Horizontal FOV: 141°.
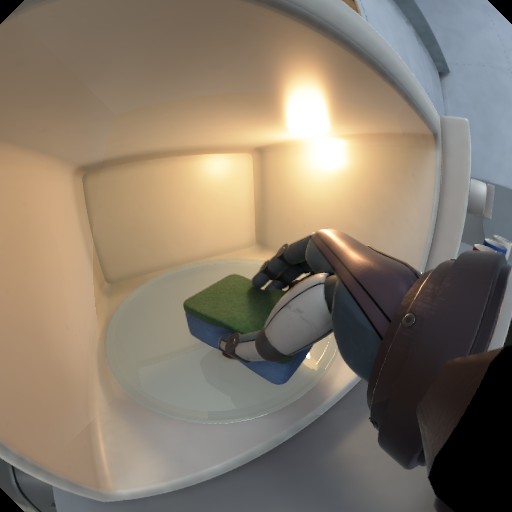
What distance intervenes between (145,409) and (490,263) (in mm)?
203

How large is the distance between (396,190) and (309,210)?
130mm

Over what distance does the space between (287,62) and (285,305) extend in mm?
98

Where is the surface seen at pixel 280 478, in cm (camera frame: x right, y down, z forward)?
(1.9, 17.1, 9.3)

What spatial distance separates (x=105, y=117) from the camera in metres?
0.080

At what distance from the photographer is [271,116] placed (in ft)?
0.450

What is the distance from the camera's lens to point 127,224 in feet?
0.884

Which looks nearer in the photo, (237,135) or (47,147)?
(47,147)

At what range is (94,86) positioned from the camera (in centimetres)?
4.4

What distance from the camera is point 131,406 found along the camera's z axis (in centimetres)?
11.5

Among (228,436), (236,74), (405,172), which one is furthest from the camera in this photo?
(405,172)

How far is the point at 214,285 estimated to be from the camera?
0.178m

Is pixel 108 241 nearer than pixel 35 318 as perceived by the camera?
No

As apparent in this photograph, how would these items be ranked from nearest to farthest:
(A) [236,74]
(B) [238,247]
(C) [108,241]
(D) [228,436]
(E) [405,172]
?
(A) [236,74]
(D) [228,436]
(E) [405,172]
(C) [108,241]
(B) [238,247]

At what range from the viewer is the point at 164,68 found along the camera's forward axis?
5.0cm

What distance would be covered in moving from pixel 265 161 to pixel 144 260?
261 millimetres

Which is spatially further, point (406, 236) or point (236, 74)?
point (406, 236)

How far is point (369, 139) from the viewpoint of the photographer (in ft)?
0.559

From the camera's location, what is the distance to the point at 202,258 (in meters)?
0.357

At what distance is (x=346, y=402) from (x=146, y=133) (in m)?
0.310

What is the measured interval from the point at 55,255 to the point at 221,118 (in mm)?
189

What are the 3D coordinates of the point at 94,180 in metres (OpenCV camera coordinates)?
(-0.230, -0.108, 0.220)

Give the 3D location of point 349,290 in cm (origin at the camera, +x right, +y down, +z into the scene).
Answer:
(3.0, 1.1, 6.2)
